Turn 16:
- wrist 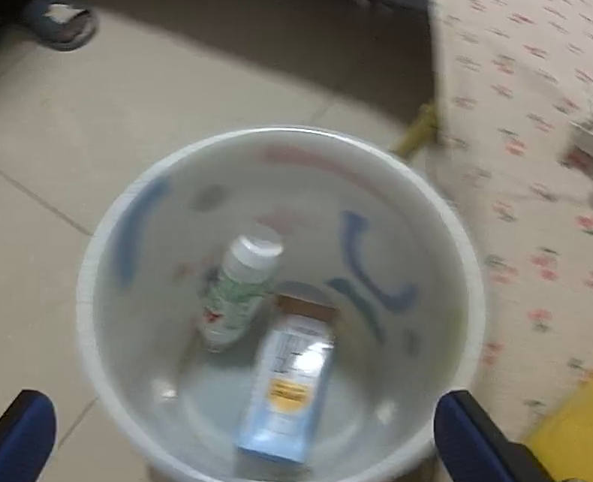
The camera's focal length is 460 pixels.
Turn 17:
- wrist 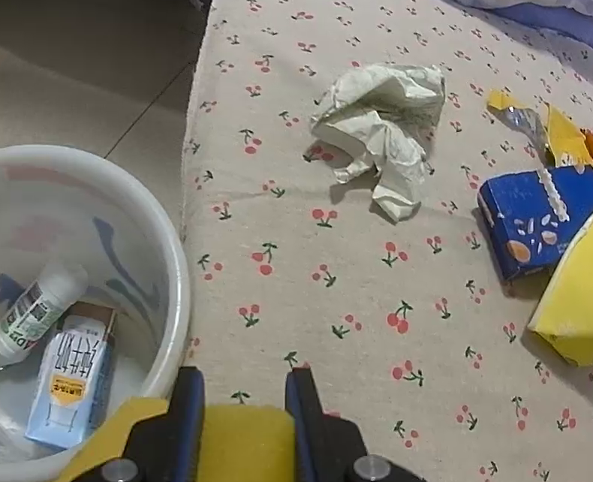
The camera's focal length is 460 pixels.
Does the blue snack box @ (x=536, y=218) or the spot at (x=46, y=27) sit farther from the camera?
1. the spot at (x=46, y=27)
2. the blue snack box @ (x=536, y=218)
1.

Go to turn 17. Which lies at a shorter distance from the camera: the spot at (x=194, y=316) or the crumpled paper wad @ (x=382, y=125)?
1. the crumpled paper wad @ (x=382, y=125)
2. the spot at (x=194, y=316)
2.

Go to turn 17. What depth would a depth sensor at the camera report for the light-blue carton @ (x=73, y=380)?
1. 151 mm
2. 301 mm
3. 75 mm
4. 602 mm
2.

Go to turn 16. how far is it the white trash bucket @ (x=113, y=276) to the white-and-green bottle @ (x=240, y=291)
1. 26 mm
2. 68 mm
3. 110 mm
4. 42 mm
3.

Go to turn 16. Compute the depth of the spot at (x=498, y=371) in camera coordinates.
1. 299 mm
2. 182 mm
2.

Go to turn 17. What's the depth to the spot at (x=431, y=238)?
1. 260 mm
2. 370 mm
1.

